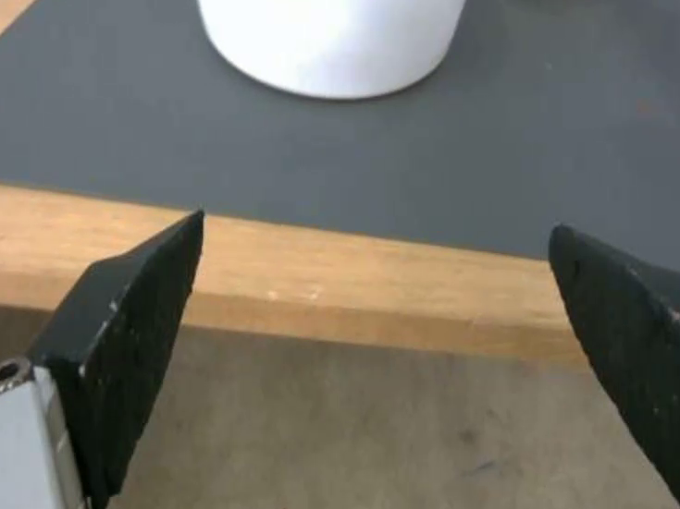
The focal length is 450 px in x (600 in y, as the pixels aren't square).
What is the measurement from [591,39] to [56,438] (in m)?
0.419

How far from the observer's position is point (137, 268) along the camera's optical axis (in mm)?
95

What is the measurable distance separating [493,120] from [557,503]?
825 mm

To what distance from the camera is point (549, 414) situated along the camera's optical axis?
39.76 inches

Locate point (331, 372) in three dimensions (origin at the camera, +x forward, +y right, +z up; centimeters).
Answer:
(104.1, -2.0, -20.4)

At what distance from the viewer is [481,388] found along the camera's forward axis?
1039mm

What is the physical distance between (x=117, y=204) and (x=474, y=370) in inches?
38.19

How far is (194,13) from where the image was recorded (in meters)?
0.338

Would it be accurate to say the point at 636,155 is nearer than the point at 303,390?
Yes

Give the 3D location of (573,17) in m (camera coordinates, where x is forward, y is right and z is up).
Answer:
(0.385, 0.203, 0.155)

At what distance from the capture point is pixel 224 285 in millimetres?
209

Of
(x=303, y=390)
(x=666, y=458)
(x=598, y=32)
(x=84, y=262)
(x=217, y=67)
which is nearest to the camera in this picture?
(x=666, y=458)

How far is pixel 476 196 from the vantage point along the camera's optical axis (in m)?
0.254

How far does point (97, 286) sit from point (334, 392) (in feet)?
3.116

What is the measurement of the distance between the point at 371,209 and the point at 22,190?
0.594 ft

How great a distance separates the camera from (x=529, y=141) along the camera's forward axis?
28.5 centimetres

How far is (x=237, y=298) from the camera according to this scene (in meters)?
0.207

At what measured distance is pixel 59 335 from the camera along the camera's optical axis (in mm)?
81

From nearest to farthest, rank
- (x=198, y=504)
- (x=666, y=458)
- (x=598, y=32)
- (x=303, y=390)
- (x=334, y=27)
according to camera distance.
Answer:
1. (x=666, y=458)
2. (x=334, y=27)
3. (x=598, y=32)
4. (x=198, y=504)
5. (x=303, y=390)

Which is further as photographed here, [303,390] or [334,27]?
[303,390]

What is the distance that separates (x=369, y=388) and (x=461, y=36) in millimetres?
761

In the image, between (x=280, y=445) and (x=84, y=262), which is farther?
(x=280, y=445)

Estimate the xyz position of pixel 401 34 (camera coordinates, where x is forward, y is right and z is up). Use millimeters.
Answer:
(267, 36, 99)
